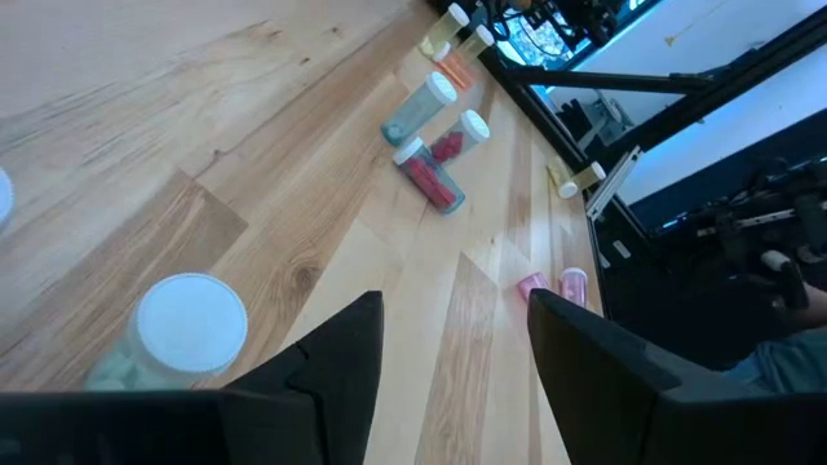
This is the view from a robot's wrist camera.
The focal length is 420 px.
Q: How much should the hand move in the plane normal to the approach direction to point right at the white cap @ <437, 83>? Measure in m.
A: 0.003 meters right; 0.057 meters up
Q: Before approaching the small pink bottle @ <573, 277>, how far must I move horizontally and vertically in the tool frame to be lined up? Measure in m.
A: 0.150 meters right; 0.132 meters down
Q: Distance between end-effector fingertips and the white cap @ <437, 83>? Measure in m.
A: ~0.236 meters
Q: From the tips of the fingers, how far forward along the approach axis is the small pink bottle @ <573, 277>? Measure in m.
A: ~0.298 meters
